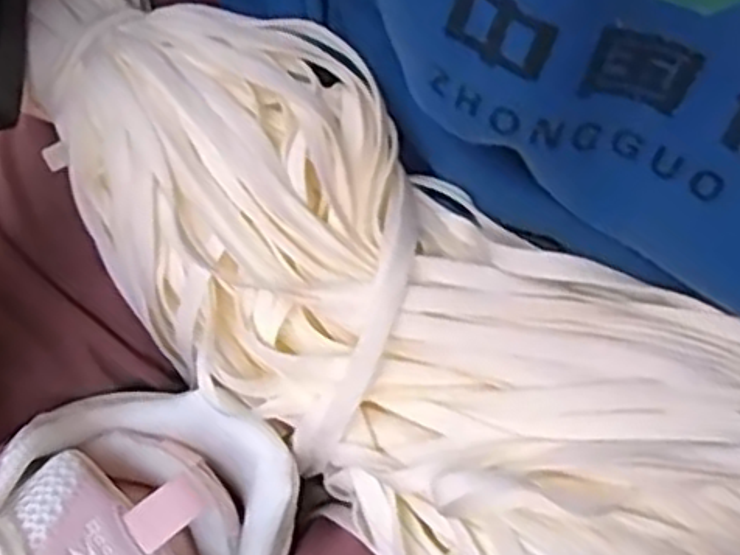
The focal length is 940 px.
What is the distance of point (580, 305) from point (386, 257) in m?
0.063

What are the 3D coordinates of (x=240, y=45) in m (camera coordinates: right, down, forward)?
(-0.044, -0.077, 0.312)

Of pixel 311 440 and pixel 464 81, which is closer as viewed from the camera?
pixel 464 81

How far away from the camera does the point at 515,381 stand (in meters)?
0.298

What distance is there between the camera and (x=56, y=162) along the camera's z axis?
0.335 meters

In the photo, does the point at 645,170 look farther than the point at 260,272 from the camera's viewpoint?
No

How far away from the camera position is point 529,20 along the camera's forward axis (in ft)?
0.802

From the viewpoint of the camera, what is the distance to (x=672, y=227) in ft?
0.905

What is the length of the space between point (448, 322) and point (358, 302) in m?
0.029

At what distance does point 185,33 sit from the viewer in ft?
1.046

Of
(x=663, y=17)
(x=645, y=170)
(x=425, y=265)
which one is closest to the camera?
(x=663, y=17)

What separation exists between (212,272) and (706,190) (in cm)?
15.5

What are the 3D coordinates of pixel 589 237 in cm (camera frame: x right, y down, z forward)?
(7.0, -1.3, 31.0)

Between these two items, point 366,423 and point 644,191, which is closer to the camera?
point 644,191

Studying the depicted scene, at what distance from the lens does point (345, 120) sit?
1.029 ft

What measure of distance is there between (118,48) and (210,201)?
60 millimetres

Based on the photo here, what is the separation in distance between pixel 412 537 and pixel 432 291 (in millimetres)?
80

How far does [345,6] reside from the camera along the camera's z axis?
0.334m

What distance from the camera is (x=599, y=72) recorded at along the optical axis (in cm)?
25.5

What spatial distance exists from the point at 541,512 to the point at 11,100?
0.216m

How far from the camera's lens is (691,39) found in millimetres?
247

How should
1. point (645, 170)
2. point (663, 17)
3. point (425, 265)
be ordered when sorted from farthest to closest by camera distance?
point (425, 265)
point (645, 170)
point (663, 17)

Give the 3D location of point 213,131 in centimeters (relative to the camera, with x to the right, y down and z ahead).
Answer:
(-5.2, -4.8, 30.9)
